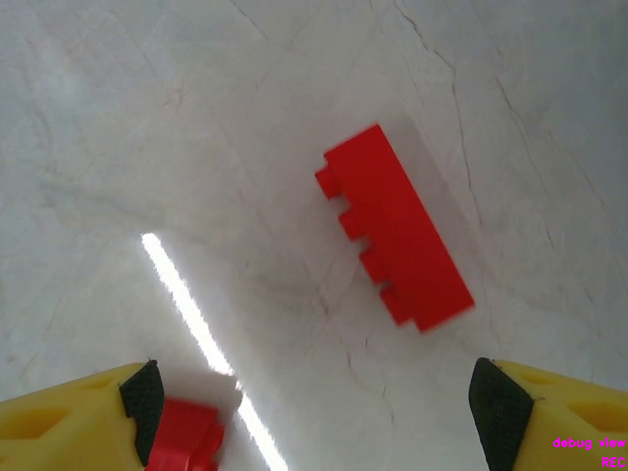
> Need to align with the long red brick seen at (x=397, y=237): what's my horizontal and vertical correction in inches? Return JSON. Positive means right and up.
{"right_in": 1.0, "up_in": 0.8}
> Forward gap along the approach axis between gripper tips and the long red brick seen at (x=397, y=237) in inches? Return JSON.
{"estimate_in": 1.5}
